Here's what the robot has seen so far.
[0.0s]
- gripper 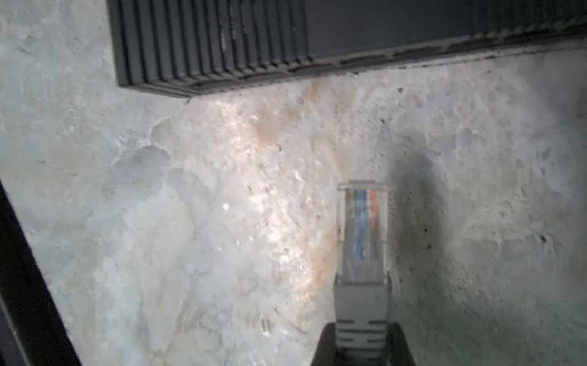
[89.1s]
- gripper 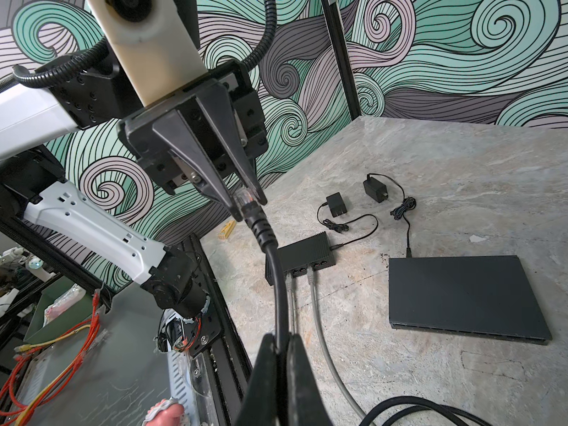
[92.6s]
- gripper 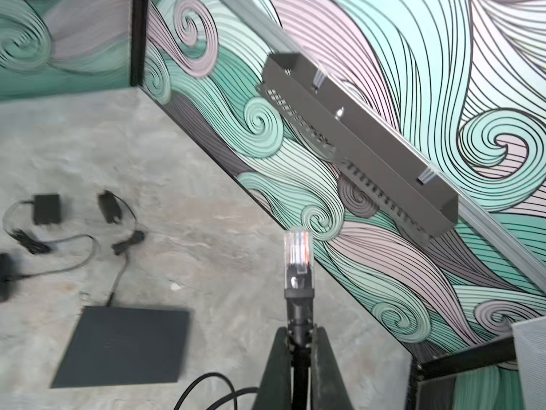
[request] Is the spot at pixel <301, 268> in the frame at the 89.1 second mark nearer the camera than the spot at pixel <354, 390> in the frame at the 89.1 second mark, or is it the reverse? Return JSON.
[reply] {"value": "spot at pixel <354, 390> in the frame at the 89.1 second mark"}
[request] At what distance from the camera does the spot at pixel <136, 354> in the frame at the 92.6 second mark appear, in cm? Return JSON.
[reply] {"value_cm": 42.1}
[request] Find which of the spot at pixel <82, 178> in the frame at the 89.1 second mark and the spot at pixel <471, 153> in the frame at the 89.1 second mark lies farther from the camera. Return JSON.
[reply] {"value": "spot at pixel <82, 178> in the frame at the 89.1 second mark"}
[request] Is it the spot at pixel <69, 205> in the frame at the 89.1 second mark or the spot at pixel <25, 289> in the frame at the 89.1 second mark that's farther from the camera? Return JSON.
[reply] {"value": "spot at pixel <25, 289> in the frame at the 89.1 second mark"}
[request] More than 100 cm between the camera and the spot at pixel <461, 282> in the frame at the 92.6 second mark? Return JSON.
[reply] {"value": false}
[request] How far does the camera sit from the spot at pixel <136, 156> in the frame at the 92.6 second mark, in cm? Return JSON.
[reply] {"value_cm": 67.5}
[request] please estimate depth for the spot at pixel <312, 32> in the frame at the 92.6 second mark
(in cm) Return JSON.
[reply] {"value_cm": 49.0}
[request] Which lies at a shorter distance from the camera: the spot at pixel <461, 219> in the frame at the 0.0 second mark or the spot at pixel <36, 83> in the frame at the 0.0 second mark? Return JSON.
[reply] {"value": "spot at pixel <461, 219> in the frame at the 0.0 second mark"}
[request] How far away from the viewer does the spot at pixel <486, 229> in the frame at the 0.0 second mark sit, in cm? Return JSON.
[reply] {"value_cm": 10.2}
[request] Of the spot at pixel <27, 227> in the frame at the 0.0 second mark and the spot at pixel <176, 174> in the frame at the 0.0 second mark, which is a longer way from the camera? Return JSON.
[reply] {"value": "spot at pixel <27, 227> in the frame at the 0.0 second mark"}
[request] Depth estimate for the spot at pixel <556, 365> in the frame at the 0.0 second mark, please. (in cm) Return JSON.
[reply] {"value_cm": 10.2}
